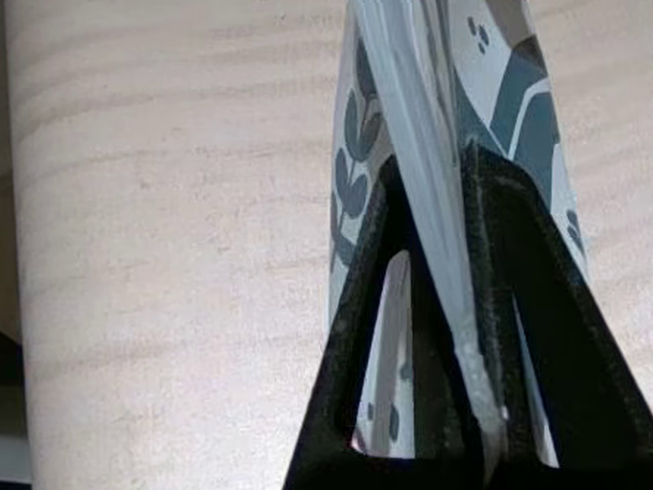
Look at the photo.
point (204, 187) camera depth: 24 cm
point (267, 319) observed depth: 22 cm
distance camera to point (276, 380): 22 cm
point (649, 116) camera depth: 23 cm
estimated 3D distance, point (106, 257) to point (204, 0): 8 cm
